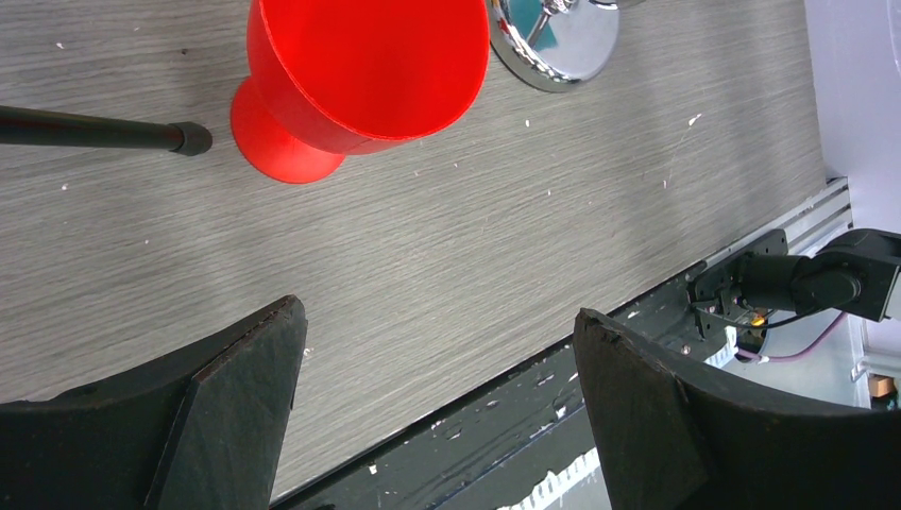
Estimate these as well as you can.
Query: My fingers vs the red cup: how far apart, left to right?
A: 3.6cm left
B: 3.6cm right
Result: A
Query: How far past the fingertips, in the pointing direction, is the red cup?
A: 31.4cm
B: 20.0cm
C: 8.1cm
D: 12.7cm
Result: D
